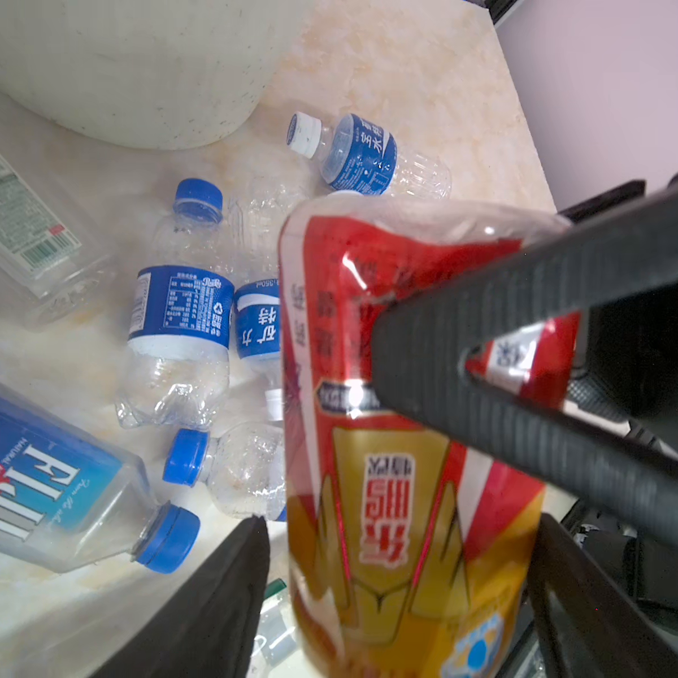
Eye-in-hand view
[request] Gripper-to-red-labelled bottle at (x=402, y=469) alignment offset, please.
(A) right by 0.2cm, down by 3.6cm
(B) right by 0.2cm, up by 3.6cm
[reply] (B) right by 0.2cm, up by 3.6cm
